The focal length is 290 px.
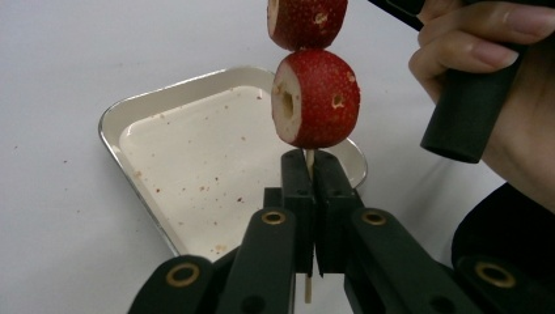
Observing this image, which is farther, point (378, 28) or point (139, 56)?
point (378, 28)

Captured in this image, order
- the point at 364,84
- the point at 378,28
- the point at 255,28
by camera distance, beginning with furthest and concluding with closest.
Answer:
the point at 378,28, the point at 255,28, the point at 364,84

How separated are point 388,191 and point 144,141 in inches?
7.41

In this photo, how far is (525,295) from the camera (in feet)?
0.169

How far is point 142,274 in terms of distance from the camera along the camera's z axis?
0.151 metres

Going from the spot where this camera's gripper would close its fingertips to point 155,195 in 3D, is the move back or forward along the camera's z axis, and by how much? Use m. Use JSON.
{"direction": "forward", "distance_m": 0.065}

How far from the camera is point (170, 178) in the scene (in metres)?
0.188

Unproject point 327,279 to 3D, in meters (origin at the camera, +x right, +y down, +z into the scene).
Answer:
(0.030, 0.074, 0.171)

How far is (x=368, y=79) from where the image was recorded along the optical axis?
0.329 m

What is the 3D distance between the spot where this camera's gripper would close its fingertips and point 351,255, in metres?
0.046

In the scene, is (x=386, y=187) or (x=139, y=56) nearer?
(x=386, y=187)

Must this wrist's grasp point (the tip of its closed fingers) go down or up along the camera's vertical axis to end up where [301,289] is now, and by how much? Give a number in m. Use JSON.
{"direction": "down", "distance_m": 0.069}

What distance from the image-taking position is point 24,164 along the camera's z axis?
0.577 ft

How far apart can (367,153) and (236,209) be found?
0.422 feet

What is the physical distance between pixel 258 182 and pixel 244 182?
1.0 centimetres

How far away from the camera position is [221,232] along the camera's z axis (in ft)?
0.565

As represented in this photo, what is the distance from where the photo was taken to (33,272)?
0.141 metres

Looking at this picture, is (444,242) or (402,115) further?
(402,115)

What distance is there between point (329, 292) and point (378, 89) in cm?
23.4

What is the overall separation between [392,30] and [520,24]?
1.215ft

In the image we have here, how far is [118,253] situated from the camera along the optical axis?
155mm

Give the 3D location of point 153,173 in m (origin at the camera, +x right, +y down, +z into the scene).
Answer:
(-0.082, 0.011, 0.188)

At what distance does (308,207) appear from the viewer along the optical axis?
0.258ft

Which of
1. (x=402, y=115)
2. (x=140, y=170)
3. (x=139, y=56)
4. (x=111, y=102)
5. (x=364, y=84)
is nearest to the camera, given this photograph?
(x=140, y=170)

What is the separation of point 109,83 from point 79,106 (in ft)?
0.109

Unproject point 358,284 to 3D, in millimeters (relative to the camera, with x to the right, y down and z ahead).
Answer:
(20, 32, 71)

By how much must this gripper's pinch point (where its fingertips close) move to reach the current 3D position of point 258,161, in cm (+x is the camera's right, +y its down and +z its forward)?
(-2.4, -0.4, 9.9)
